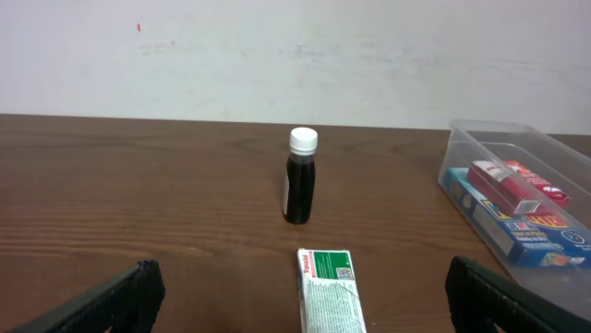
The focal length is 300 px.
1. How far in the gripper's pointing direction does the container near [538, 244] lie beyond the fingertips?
Something like 17.3 cm.
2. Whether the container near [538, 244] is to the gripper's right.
Yep
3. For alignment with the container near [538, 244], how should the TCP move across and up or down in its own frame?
Move 25.3 cm to the right and 13.7 cm down.
